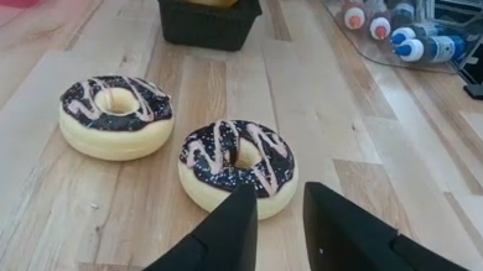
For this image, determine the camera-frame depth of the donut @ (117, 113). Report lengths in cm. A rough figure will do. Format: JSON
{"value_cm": 30}
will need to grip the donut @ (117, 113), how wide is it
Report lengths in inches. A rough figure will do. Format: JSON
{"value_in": 3}
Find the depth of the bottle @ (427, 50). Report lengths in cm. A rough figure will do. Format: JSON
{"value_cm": 52}
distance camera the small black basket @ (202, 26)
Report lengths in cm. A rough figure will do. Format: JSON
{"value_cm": 43}
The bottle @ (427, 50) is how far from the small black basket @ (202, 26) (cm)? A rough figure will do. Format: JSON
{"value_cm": 30}
